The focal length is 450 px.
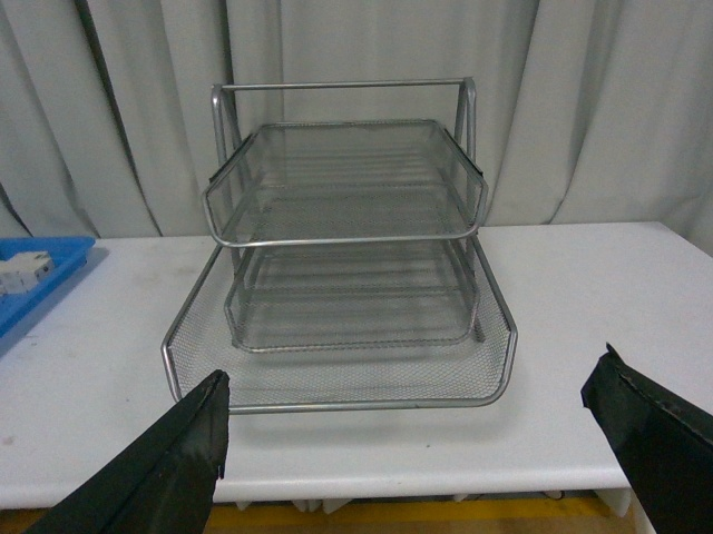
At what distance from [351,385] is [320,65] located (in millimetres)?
466

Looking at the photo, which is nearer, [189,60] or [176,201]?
[189,60]

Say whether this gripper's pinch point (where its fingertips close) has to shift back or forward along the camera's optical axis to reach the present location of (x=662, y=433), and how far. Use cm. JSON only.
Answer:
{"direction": "back", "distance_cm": 2.2}

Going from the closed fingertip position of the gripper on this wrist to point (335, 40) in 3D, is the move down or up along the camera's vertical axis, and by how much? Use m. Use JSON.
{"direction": "up", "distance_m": 0.336}

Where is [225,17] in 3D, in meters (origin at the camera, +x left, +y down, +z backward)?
(0.172, -0.334, -0.575)

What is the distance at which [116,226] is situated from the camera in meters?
0.745

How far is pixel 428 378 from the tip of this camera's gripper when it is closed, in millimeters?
249

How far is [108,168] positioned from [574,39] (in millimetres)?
700

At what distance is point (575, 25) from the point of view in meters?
0.584

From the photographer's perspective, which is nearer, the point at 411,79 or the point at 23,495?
the point at 23,495

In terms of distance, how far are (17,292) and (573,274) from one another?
79.1 centimetres

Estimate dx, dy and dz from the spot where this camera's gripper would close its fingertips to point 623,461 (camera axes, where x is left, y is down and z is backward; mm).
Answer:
(-47, 16, 11)

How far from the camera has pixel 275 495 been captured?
14.63 inches

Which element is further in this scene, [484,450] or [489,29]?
[489,29]

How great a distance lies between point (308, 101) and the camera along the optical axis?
643 millimetres

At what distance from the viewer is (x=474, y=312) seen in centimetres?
40.0

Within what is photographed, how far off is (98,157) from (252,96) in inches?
10.28

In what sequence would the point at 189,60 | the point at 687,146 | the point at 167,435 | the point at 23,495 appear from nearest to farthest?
1. the point at 167,435
2. the point at 23,495
3. the point at 189,60
4. the point at 687,146

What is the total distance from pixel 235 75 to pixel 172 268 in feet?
0.977

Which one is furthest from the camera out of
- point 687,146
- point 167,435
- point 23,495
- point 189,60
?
point 687,146

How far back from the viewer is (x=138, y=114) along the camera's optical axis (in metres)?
0.633

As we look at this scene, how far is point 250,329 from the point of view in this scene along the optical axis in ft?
1.774

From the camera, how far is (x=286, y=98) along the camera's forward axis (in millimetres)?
638

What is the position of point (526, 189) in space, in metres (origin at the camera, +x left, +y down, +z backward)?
(-0.276, -0.135, -0.722)

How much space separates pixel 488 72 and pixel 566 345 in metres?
0.389

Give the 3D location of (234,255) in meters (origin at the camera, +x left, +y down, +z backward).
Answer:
(0.130, -0.018, -0.470)

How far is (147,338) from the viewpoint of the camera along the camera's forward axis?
0.538 m
